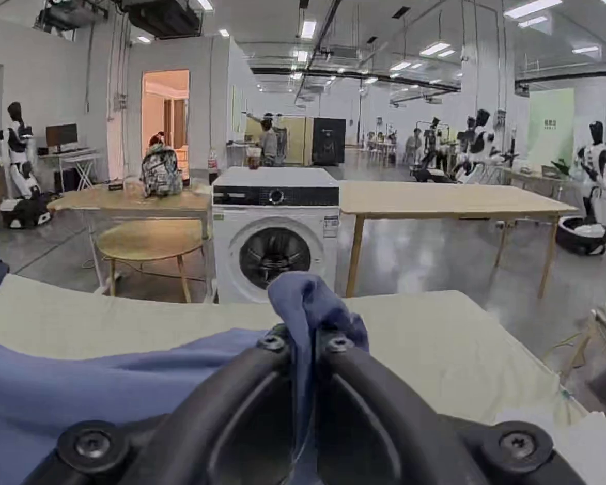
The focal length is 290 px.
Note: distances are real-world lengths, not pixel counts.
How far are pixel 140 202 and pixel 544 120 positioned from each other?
544.9cm

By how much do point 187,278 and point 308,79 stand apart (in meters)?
6.765

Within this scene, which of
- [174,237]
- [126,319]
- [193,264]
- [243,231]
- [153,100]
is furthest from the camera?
[153,100]

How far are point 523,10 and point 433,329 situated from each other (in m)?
5.299

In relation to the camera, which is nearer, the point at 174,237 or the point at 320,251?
the point at 320,251

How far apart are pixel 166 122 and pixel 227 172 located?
5731 mm

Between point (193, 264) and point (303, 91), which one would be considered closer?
point (193, 264)

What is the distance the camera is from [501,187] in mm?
2098

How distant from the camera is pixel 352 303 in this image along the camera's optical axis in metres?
0.907

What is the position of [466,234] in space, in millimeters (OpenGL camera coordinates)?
(2013, 42, -3284)

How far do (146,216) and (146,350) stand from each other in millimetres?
874

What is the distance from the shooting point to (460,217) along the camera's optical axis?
4.483 ft

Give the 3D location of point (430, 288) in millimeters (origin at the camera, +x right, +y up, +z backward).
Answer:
(988, -386, -2164)

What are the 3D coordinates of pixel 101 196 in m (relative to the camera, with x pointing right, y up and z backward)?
(-1.158, 0.224, -1.419)

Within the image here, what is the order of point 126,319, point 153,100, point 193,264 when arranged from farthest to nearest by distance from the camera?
point 153,100, point 193,264, point 126,319

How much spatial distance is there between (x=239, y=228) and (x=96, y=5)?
5.775 m

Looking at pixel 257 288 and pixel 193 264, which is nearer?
pixel 257 288

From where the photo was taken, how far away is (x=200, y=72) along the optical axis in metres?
5.163

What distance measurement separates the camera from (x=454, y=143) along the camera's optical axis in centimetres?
563.2

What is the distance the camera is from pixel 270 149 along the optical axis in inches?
219.03

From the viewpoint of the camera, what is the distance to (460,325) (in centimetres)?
77.8

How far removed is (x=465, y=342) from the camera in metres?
0.708

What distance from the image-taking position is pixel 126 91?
507.1cm
